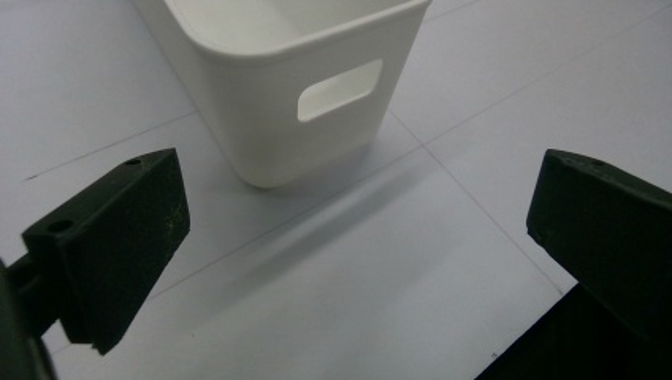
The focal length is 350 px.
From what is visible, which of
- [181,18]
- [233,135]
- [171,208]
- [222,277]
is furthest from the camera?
[222,277]

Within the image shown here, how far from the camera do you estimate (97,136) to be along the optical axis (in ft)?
0.643

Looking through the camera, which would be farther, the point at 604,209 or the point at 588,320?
the point at 588,320

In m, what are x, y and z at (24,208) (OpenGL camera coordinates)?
(-0.157, -0.009, -0.172)

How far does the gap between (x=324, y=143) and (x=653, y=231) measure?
129 mm

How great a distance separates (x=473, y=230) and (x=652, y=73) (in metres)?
0.219

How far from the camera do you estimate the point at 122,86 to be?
0.217 m

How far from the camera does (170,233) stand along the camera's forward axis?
0.272 feet

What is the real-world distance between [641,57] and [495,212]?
211 millimetres

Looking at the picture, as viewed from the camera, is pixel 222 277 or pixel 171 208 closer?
pixel 171 208

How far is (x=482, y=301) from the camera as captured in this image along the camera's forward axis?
0.547 ft

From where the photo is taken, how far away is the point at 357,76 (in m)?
0.233

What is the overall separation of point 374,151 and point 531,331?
0.123 m

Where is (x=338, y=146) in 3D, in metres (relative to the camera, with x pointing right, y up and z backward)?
(0.001, 0.023, -0.181)

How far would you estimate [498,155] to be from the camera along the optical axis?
0.698 ft

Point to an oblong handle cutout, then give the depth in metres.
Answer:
(339, 91), 0.225 metres

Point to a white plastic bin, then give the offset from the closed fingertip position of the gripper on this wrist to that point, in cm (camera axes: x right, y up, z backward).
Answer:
(294, 70), offset (-1.9, 3.5, -0.7)

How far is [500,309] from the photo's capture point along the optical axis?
0.543ft

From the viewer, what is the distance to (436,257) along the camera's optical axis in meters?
0.176
